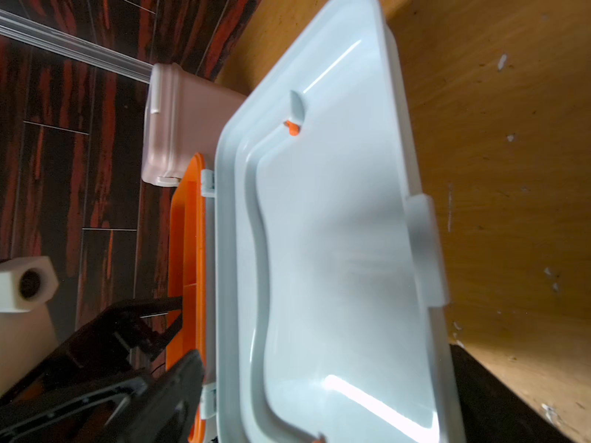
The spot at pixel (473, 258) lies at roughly 145 mm from the camera.
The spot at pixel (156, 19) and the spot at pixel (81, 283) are 620 mm apart.
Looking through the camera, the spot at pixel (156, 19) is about 578 mm away.
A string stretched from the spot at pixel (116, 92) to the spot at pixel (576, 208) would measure 947 mm.
